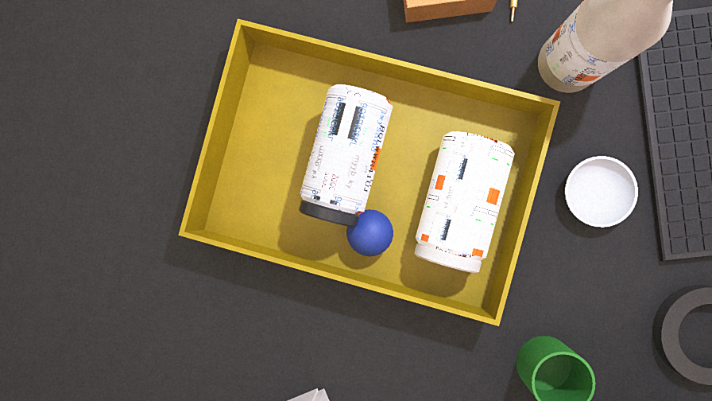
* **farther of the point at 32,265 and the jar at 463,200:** point at 32,265
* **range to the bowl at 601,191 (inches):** 28.2
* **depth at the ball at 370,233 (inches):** 26.7
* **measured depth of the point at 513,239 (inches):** 26.4
